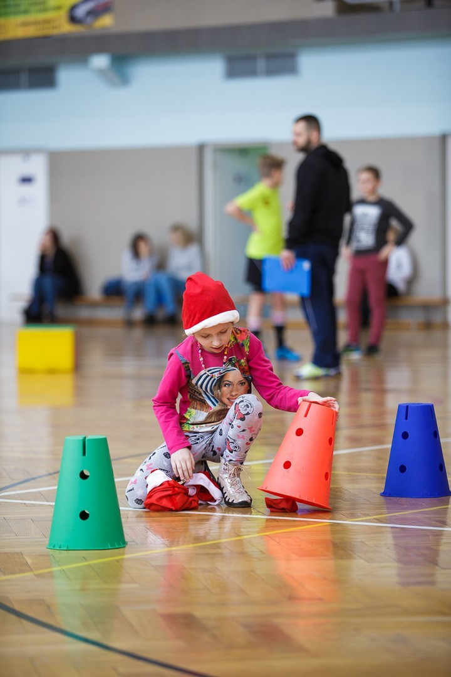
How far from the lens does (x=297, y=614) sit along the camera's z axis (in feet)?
11.1

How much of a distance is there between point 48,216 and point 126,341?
23.1 ft

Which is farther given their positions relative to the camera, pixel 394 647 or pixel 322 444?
pixel 322 444

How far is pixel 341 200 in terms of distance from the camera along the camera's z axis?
11076 mm

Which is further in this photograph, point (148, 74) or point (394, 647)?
point (148, 74)

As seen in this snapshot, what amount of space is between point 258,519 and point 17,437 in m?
2.83

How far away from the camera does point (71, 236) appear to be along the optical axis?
2410 cm

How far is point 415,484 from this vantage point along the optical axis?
534 cm

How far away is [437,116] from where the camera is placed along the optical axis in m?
21.3

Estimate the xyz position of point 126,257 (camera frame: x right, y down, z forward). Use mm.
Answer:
(-1292, -1054, 22916)

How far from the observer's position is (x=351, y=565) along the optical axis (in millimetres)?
3982

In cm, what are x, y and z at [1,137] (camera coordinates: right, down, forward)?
(-312, -280, 2440)

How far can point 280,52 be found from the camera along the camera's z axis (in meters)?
22.1

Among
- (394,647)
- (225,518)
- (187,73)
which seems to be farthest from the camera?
(187,73)

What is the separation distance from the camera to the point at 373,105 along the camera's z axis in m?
21.6

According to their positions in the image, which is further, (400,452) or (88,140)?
(88,140)

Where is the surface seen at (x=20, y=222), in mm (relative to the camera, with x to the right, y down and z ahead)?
(-2872, -1632, 24571)

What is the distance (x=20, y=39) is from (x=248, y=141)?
329cm

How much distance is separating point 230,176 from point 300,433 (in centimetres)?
1876

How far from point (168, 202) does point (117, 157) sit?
0.97 m

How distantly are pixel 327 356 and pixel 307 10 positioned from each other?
35.7ft

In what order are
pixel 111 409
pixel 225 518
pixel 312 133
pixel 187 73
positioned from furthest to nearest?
pixel 187 73
pixel 312 133
pixel 111 409
pixel 225 518

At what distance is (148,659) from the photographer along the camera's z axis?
2978mm
